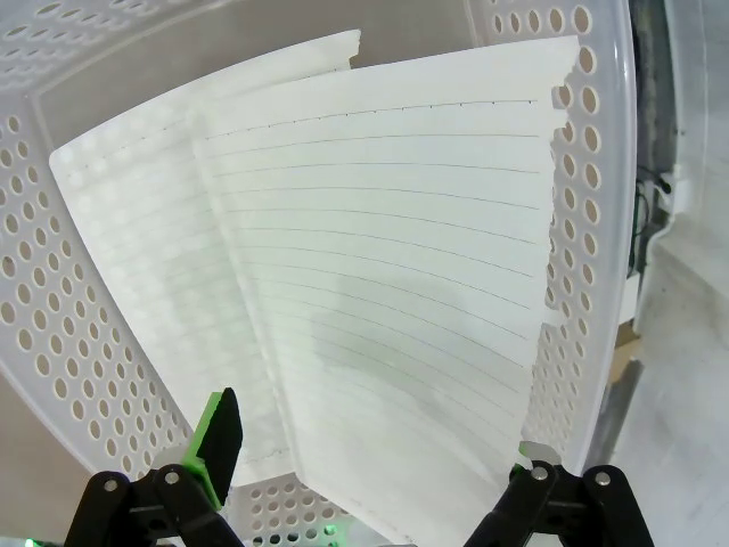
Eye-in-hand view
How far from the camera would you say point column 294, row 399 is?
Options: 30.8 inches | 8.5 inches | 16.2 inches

8.5 inches

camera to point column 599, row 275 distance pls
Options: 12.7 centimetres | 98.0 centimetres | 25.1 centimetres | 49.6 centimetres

12.7 centimetres

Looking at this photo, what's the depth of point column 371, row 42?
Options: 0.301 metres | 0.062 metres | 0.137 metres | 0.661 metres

0.137 metres

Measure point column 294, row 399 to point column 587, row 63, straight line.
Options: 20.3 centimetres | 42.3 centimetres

20.3 centimetres

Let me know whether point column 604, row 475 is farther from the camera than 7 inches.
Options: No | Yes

No

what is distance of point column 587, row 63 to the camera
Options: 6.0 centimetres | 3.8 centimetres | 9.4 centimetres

9.4 centimetres

